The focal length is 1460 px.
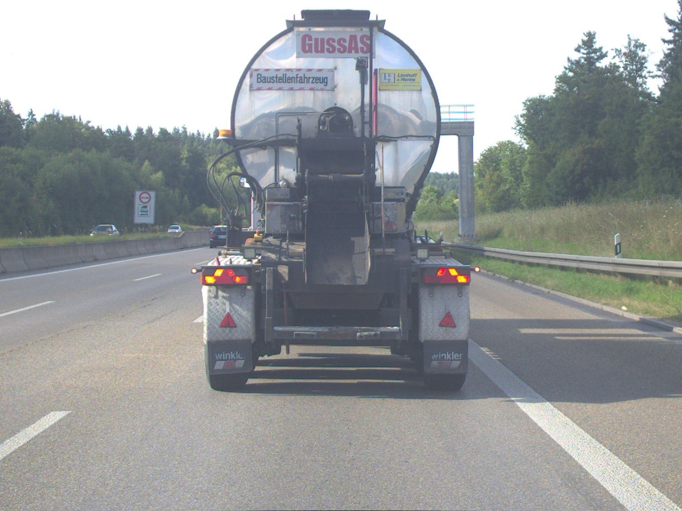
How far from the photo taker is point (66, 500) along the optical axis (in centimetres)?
817

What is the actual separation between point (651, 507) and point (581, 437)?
2.73 metres

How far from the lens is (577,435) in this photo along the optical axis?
10.8 m

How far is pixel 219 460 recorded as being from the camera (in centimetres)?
961

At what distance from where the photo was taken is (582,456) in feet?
32.3

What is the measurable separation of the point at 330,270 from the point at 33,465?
4.36 meters

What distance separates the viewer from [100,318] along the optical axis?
941 inches

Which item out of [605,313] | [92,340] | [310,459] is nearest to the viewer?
[310,459]

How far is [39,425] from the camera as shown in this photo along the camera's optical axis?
1106 cm

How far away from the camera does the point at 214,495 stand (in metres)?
8.34

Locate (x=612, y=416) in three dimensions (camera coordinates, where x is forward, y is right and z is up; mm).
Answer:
(11890, 2206, -1305)

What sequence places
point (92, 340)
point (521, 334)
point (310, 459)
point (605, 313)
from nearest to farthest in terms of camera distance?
point (310, 459)
point (92, 340)
point (521, 334)
point (605, 313)

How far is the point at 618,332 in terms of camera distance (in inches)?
843

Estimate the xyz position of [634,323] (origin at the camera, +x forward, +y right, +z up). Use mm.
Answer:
(23643, 4738, -1100)

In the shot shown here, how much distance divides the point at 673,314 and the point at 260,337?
43.6 ft

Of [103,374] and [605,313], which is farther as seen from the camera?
[605,313]

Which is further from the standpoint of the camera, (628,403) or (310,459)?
(628,403)

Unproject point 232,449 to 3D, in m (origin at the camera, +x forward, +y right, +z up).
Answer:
(9.95, -0.74, -1.32)

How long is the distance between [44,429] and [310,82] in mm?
4409

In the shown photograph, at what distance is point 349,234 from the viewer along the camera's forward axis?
44.1 ft

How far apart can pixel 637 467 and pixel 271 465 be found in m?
2.35

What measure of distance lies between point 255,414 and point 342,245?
2.16m
